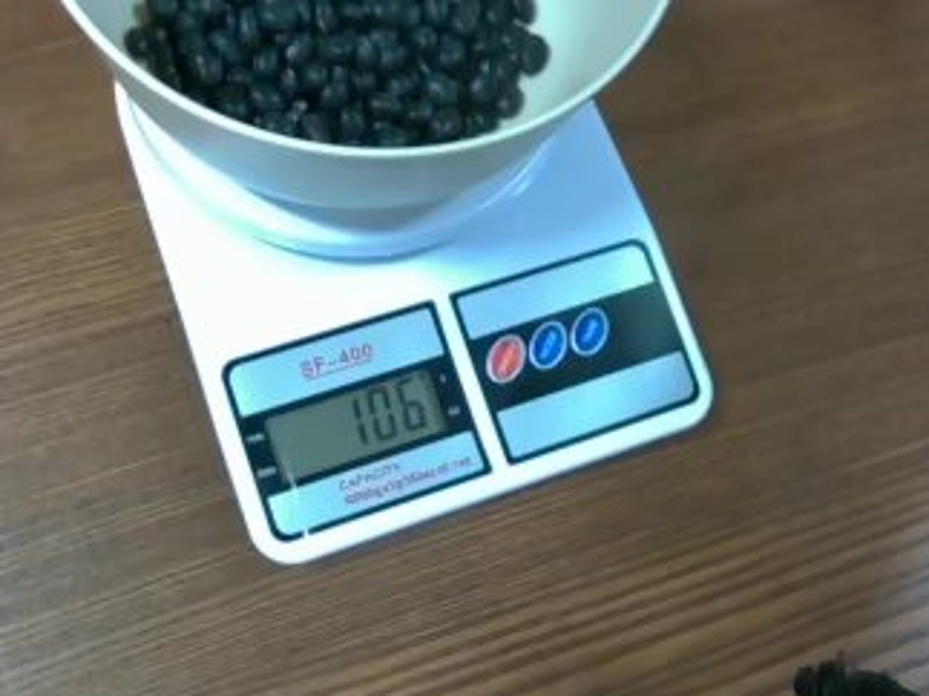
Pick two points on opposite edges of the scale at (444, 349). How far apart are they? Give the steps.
True size: about 15.0 cm
Opposite edges: (189, 334), (631, 186)
Apparent size = sqrt((631 - 189)^2 + (334 - 186)^2) = 466 px
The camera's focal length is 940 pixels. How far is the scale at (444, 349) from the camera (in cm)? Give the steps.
Depth = focal length * true size / apparent size = 940 * 15.0 / 466 = 30.3 cm
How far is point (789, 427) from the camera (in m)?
0.313
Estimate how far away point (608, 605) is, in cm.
29.0
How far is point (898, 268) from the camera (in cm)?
33.6
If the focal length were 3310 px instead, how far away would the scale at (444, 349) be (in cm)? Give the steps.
Depth = focal length * true size / apparent size = 3310 * 15.0 / 466 = 106.5 cm
